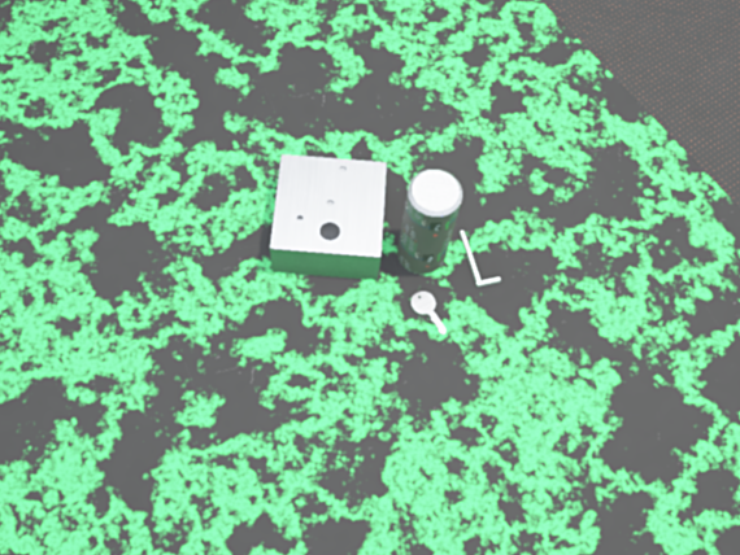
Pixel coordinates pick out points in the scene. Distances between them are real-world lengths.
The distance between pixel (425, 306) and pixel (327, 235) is 5.1 inches.
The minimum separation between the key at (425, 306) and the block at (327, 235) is 1.7 inches.
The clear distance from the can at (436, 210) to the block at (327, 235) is 0.8 inches.
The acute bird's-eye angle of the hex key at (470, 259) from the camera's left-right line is 76 deg.
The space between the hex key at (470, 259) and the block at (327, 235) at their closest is 3.4 inches.
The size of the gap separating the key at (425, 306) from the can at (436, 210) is 0.8 inches.
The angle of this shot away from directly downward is 26 deg.
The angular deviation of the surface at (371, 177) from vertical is 90 deg.
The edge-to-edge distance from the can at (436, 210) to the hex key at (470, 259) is 0.8 inches.
